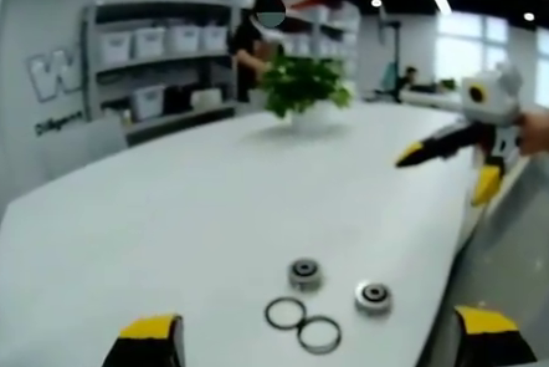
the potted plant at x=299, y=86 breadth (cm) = 34.0
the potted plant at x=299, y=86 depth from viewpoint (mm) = 862
